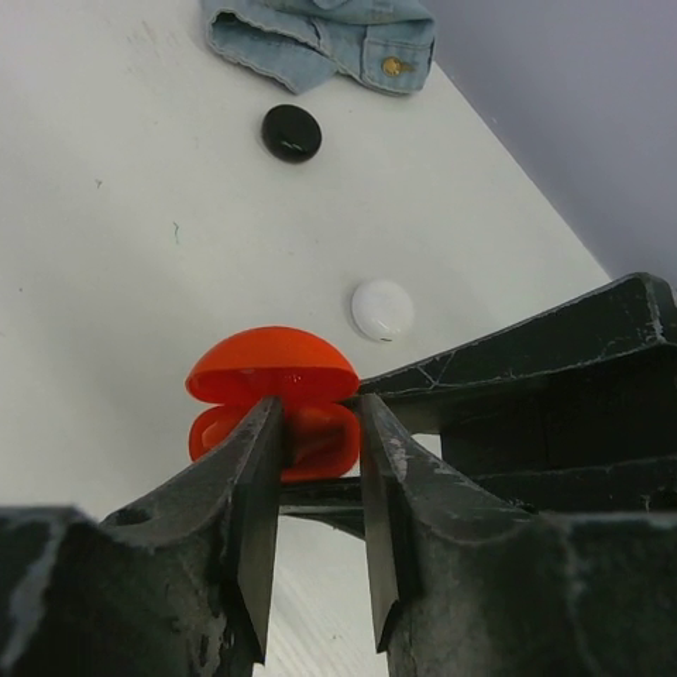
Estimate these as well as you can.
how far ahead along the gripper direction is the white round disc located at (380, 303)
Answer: Roughly 19.4 centimeters ahead of the tips.
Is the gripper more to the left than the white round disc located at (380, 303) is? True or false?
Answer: True
